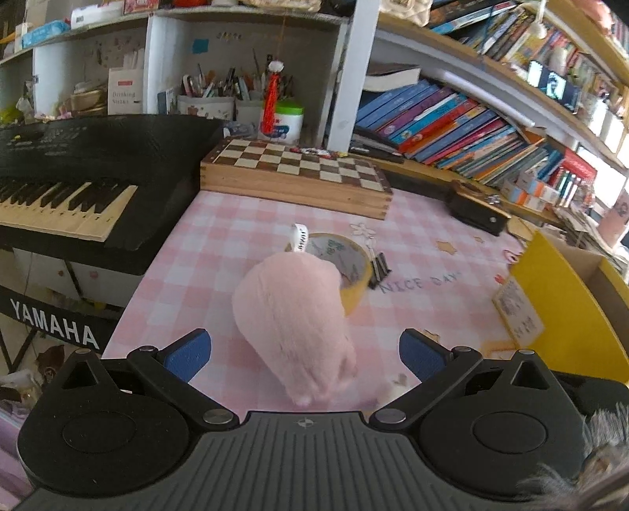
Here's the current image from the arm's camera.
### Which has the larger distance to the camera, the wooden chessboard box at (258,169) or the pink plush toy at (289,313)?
I think the wooden chessboard box.

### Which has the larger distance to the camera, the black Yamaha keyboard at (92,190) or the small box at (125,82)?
I think the small box.

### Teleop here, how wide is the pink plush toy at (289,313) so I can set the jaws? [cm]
I'd estimate 6.8 cm.

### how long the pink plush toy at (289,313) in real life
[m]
0.100 m, roughly.

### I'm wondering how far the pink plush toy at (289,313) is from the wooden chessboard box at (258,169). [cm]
It comes to 27.6 cm.

